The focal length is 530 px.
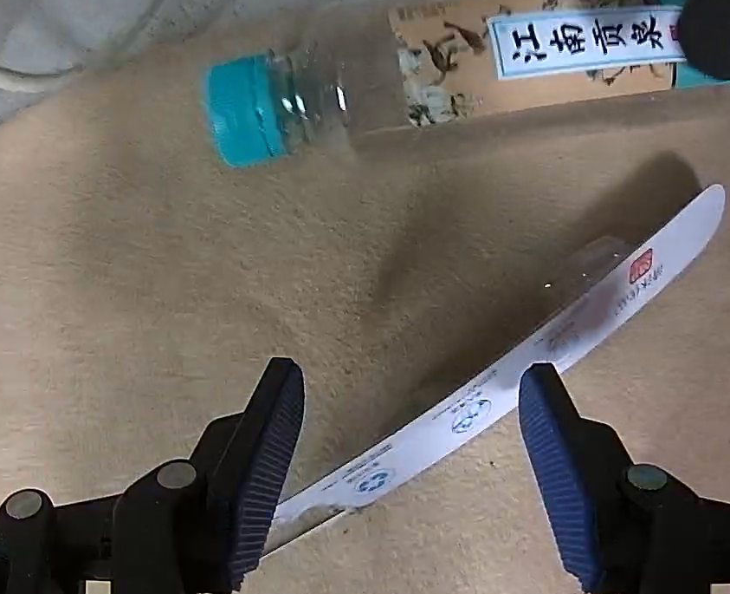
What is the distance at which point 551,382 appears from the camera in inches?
4.21

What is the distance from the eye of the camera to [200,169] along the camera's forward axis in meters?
0.170

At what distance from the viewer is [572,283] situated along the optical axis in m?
0.154

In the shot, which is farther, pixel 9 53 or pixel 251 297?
pixel 9 53

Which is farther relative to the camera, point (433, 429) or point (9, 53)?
point (9, 53)

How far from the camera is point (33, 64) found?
0.208 metres

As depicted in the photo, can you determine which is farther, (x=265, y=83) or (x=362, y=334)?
(x=362, y=334)

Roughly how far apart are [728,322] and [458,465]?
9.9cm

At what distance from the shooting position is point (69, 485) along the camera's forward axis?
14.6cm

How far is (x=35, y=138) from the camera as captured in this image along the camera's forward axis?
0.564 ft

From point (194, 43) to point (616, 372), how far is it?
0.611 ft

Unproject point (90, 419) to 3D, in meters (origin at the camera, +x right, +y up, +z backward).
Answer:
(-0.087, -0.040, -0.151)

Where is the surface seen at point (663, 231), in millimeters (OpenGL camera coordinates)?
(84, 17, -133)

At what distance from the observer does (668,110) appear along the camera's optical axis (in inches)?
6.56

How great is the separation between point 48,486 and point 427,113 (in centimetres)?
16.3

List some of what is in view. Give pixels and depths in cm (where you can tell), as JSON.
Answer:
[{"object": "flat white printed wrapper", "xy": [541, 350]}, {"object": "clear plastic bottle", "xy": [457, 63]}, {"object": "tan cloth", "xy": [143, 297], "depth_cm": 16.0}]

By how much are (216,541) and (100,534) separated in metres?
0.020

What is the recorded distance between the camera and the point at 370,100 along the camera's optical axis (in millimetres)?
129
